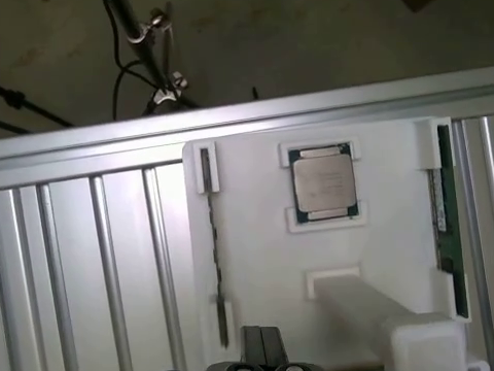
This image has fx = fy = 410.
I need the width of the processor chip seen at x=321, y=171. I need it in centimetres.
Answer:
4.3
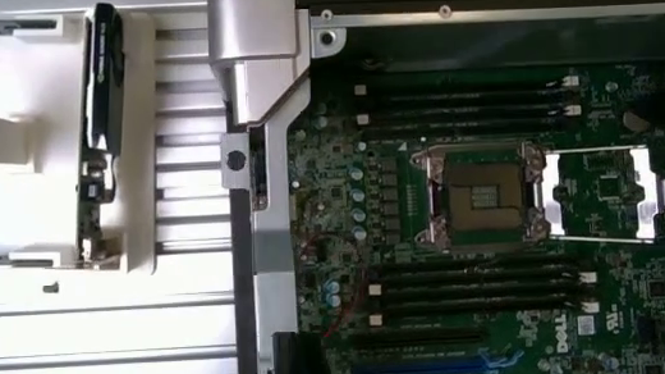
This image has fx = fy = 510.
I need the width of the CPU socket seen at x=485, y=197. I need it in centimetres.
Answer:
7.9
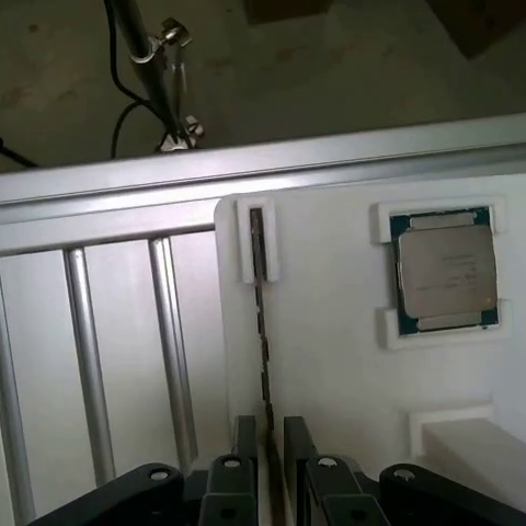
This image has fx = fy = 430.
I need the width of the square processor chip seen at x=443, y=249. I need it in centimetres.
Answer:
4.4
